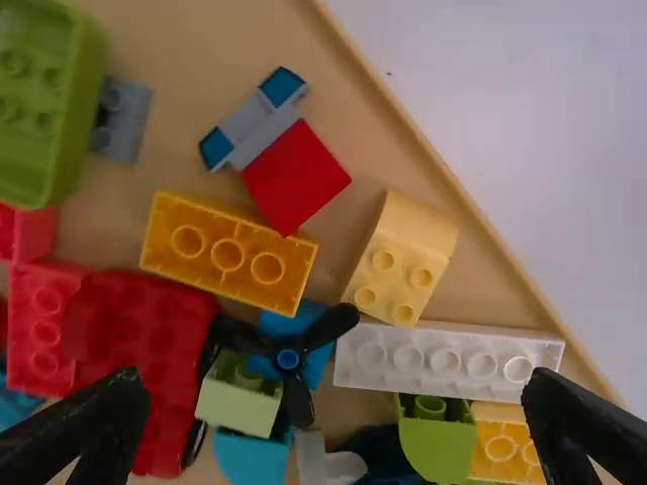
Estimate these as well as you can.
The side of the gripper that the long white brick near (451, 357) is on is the right.
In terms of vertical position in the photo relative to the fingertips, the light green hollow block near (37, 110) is further up.
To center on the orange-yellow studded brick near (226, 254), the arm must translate left.
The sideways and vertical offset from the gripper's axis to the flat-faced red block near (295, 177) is 1.4 cm left and 3.2 cm up.
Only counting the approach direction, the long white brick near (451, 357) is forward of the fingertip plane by 6.2 cm.
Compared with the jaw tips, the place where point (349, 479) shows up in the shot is lower.
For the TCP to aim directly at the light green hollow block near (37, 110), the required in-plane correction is 11.1 cm left and 5.4 cm up.
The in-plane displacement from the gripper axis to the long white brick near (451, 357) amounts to 5.1 cm right and 4.6 cm down.
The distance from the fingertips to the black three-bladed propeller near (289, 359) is 7.2 cm.
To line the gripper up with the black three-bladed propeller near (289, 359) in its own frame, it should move 1.8 cm left and 4.1 cm down.
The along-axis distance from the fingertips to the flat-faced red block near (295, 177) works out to 7.0 cm.
